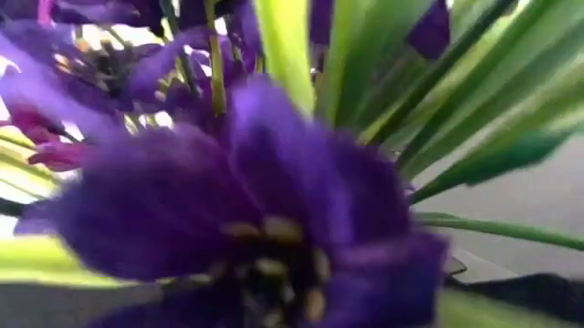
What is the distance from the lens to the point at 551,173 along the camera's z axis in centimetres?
38.4

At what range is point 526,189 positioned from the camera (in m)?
0.38
